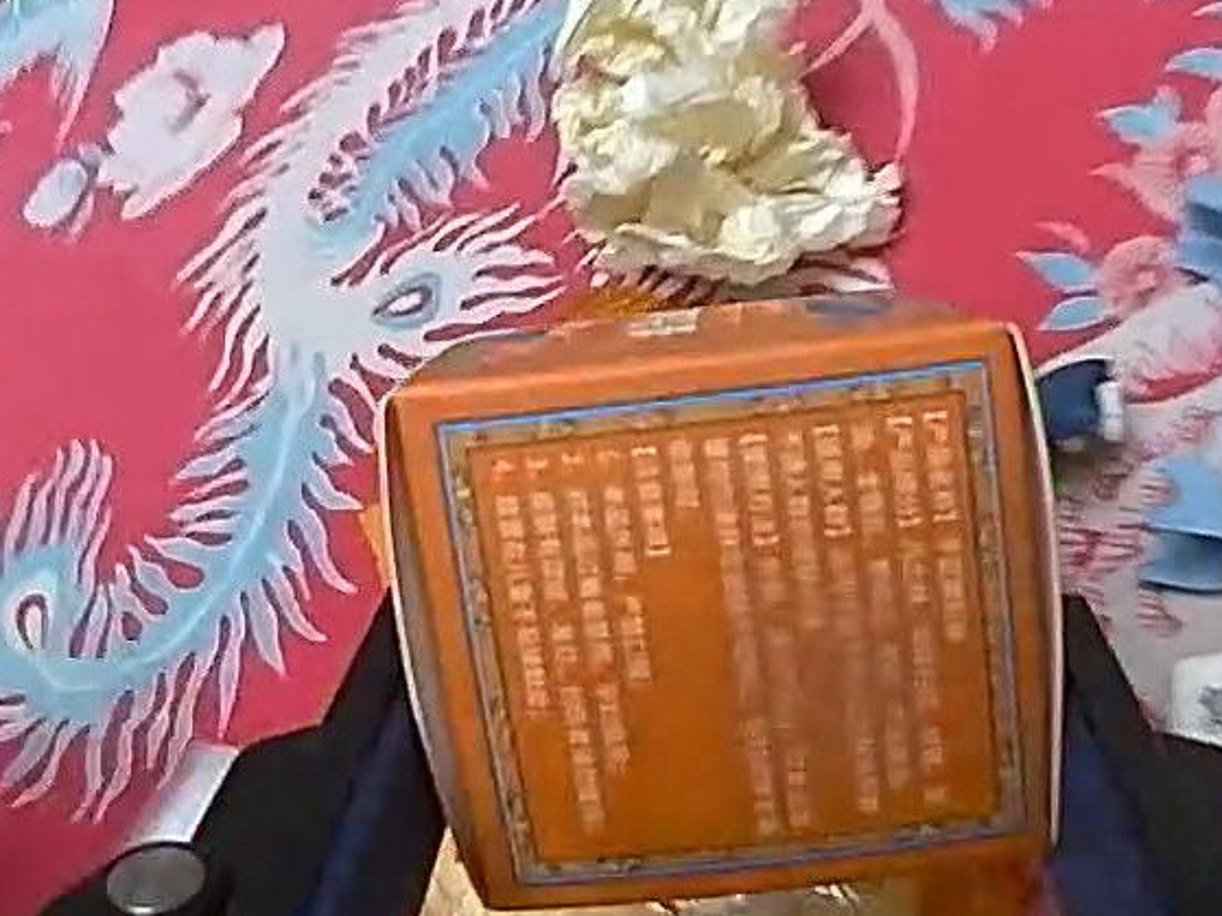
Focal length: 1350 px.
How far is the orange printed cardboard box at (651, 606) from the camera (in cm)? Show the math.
Real span ~ 4.9 cm
Edges: (403, 631), (1053, 566)
Span in the image = sqrt((1053 - 403)**2 + (631 - 566)**2) = 653 px
Depth = focal length * real span / span in the image = 1350 * 4.9 / 653 = 10.1 cm
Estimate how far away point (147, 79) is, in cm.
36.9
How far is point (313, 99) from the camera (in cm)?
33.5
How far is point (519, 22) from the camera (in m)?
0.329
